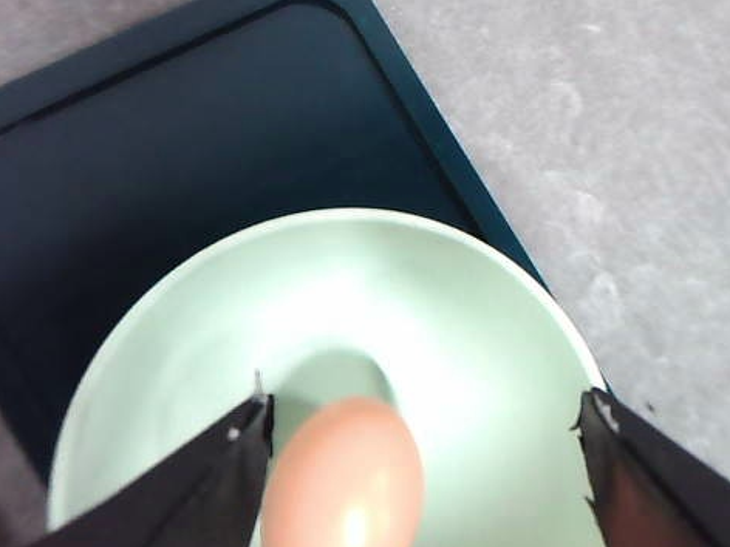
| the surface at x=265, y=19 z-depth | 24.4 centimetres |
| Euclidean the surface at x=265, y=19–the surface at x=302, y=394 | 12.8 centimetres |
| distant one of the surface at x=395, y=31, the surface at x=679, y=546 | the surface at x=395, y=31 |
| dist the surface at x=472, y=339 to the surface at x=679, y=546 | 12.7 centimetres |
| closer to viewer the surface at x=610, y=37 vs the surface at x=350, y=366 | the surface at x=350, y=366 |
